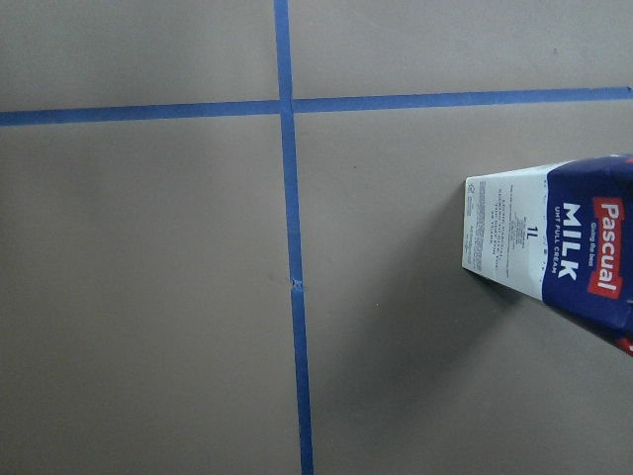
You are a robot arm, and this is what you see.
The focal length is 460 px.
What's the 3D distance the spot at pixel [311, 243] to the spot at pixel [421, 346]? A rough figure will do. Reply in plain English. approx 121 mm
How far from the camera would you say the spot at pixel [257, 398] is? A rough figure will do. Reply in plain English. Approximately 362 mm.
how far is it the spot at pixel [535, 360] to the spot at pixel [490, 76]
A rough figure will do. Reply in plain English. approx 227 mm
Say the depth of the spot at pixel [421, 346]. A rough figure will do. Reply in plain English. That's 365 mm.
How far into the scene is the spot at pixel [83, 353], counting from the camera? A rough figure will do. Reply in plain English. Estimated at 350 mm.
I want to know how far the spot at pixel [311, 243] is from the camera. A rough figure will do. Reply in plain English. Roughly 350 mm from the viewpoint.
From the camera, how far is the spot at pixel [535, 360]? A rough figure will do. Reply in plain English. That's 372 mm.
